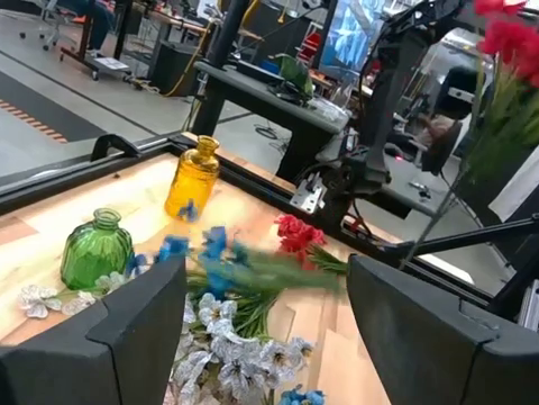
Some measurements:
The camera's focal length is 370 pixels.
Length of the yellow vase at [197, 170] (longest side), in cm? Maybe 12.8 cm.
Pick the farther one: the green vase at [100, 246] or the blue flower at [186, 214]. The blue flower is more distant.
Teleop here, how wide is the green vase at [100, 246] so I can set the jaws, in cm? The green vase at [100, 246]: about 7.2 cm.
